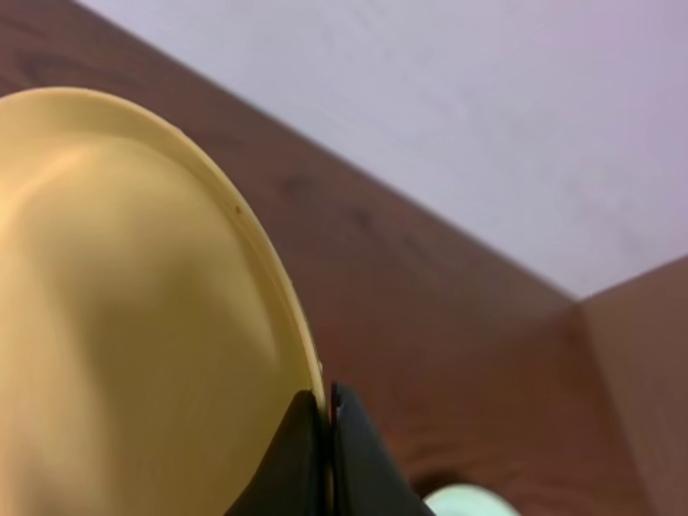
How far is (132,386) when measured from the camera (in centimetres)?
13.0

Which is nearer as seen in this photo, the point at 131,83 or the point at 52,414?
the point at 52,414

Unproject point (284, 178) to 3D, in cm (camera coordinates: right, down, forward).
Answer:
(-6.2, -8.2, 47.9)

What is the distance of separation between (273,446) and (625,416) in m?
0.727

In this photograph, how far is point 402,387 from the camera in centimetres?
43.4

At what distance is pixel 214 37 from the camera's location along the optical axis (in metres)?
0.424

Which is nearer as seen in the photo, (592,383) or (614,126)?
(614,126)

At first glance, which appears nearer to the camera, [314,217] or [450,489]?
[450,489]

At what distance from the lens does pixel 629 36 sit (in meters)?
0.446

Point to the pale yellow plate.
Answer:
(73,316)

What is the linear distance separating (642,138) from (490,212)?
0.596ft

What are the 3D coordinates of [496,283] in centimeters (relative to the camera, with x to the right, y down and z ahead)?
(21.0, 3.5, 66.1)

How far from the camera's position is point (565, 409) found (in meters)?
0.611

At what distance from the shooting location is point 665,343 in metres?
0.651

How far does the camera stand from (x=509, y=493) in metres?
0.456

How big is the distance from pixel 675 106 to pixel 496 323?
303 millimetres

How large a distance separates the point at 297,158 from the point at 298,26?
0.446 ft

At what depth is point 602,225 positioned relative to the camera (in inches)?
25.63
